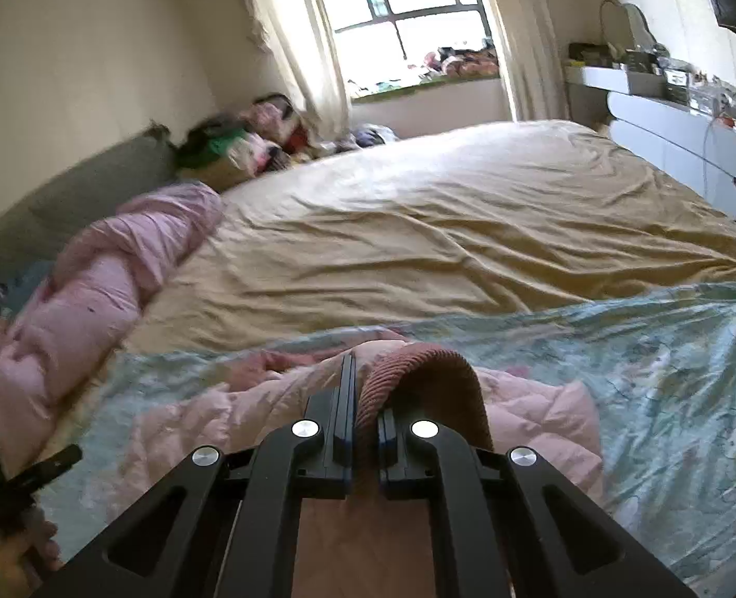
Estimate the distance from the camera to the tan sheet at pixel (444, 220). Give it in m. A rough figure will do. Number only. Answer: 0.6
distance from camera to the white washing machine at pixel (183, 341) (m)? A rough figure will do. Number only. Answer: No white washing machine visible
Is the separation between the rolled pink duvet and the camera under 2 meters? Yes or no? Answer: Yes
